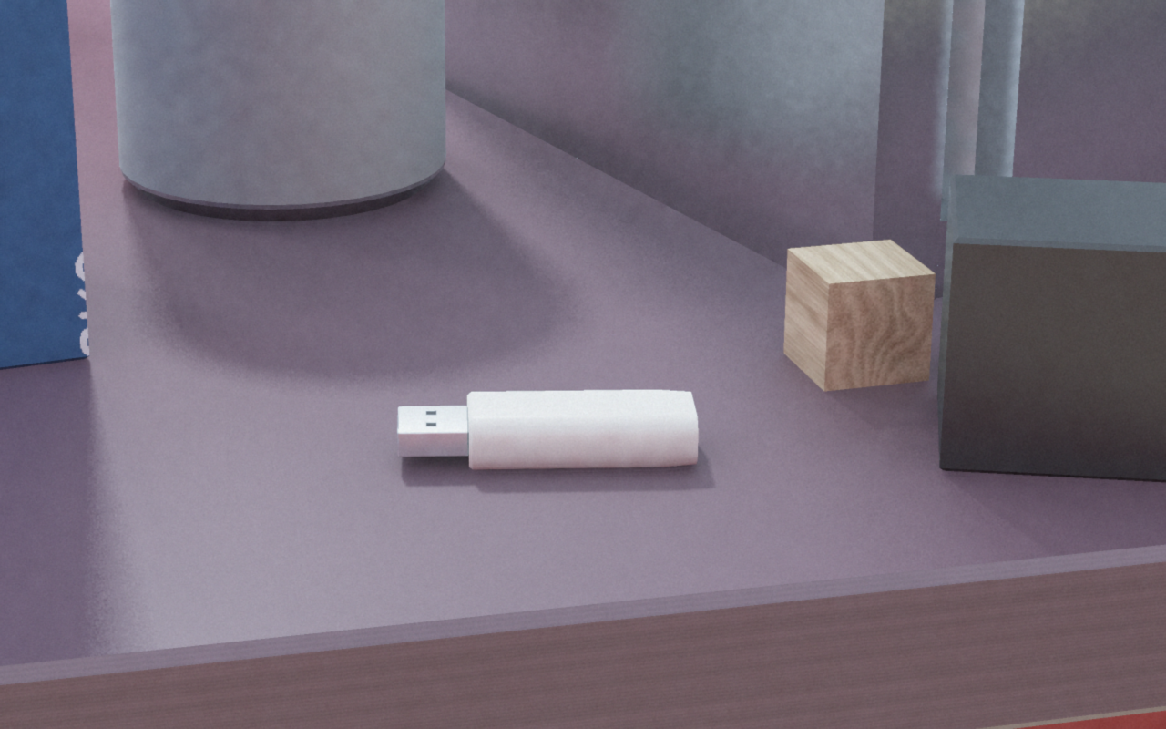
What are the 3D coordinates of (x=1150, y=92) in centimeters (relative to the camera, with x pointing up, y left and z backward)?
(5.4, -11.3, -51.7)

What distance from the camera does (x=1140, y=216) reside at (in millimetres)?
437

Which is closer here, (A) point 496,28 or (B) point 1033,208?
(B) point 1033,208

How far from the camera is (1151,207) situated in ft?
1.450

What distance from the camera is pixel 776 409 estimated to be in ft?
1.529

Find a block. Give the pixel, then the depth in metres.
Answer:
(858, 314), 0.471 metres

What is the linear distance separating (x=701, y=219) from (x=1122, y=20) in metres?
0.105

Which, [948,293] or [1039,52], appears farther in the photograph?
[1039,52]

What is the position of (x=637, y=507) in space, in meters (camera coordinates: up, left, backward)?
(-0.023, -0.009, -0.425)

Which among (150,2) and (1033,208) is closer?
(1033,208)

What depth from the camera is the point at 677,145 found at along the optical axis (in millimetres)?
572

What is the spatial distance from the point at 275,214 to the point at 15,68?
10.9 centimetres

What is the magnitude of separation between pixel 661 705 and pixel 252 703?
63mm

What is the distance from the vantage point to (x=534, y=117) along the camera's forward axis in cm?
63.1

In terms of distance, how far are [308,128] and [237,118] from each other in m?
0.015

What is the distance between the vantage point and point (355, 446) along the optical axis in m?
0.449

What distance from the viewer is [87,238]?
0.555m

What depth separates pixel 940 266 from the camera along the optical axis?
0.521 meters
